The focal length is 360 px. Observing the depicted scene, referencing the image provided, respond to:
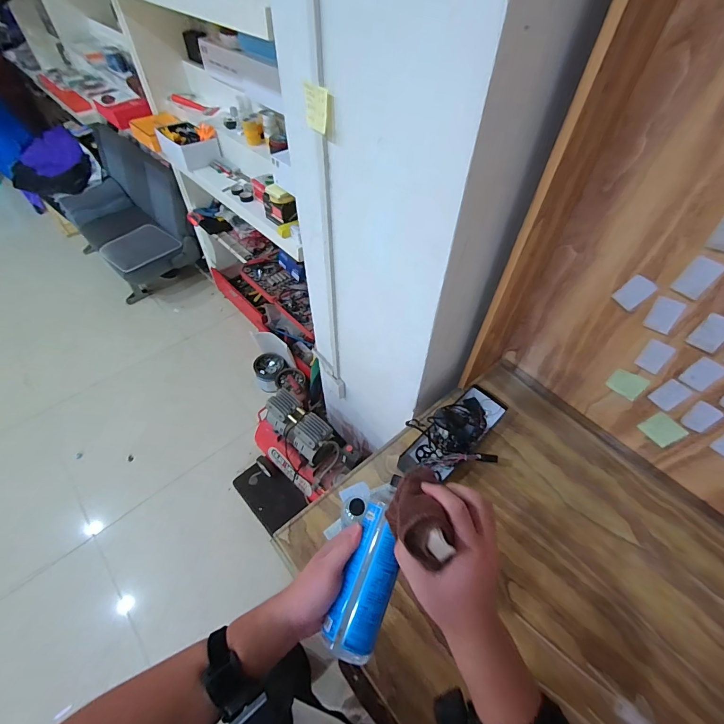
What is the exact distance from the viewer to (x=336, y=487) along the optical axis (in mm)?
939

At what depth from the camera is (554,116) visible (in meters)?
0.62

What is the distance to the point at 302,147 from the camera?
2.661ft

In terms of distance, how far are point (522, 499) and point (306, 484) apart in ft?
2.63

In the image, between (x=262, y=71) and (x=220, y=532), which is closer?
(x=262, y=71)

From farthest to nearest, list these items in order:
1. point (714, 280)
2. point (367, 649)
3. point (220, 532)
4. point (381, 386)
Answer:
point (220, 532)
point (381, 386)
point (714, 280)
point (367, 649)

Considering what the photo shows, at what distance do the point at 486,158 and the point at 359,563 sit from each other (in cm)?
61.9

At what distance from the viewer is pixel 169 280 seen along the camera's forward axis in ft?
8.38

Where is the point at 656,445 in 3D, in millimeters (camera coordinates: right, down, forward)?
(770, 218, 953)

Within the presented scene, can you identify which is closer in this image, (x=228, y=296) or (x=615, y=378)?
(x=615, y=378)

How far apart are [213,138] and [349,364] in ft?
3.58

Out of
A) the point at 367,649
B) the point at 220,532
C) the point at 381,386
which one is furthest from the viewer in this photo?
the point at 220,532

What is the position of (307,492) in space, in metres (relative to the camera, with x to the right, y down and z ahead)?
(-0.214, 0.513, 1.431)

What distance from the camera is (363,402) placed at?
1331 mm

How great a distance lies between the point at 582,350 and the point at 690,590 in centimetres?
62.1

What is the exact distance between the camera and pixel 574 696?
0.69 meters

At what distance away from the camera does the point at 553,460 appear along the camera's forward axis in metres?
1.07

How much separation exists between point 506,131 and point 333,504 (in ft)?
2.80

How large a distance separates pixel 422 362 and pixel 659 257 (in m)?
0.54

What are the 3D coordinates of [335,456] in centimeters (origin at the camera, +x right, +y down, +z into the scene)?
(-10.1, 36.6, 140.5)

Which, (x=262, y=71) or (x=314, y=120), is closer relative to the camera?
(x=314, y=120)

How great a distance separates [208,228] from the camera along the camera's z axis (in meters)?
2.12

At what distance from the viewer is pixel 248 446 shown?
1776 mm
